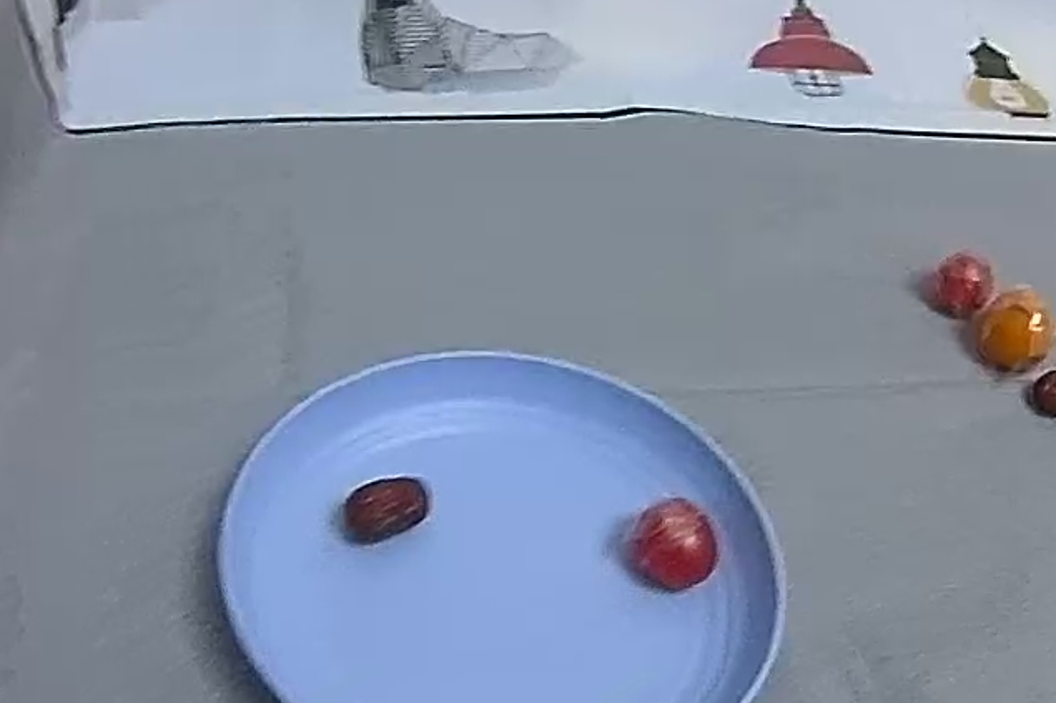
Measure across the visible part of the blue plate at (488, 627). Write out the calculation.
Real span ≈ 20.0 cm
Edge pixels: (217, 544), (784, 607)
Span in pixels = √((784 − 217)² + (607 − 544)²) = 570 px
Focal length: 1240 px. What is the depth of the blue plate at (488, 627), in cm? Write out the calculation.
Distance = focal length × real span ÷ span in pixels = 1240 × 20.0 ÷ 570 = 43.5 cm
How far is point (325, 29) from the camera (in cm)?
68.5
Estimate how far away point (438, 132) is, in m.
0.646
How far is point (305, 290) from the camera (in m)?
0.552
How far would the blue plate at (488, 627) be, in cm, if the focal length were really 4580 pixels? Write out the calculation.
Distance = focal length × real span ÷ span in pixels = 4580 × 20.0 ÷ 570 = 160.7 cm
